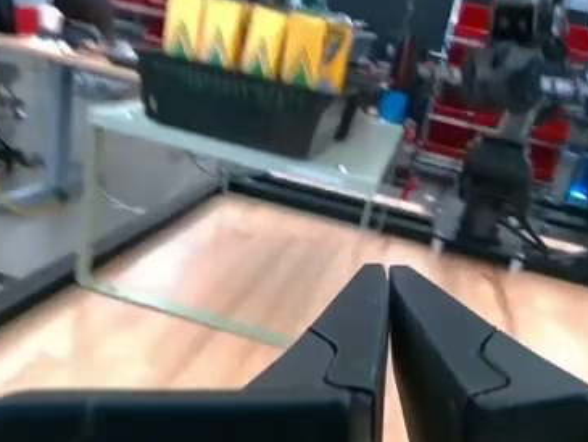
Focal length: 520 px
> If you stretched a string from pixel (176, 118) straight to pixel (385, 33), how long would it be in cm? Round it.
371
> Does pixel (203, 368) fall at a range of less than 26 centimetres from the camera? (yes/no)
no
> Give the depth of pixel (39, 2) relative to the camera. In cm, please. Round it.
249
> What's the depth to pixel (161, 365) in cm? Round it.
39
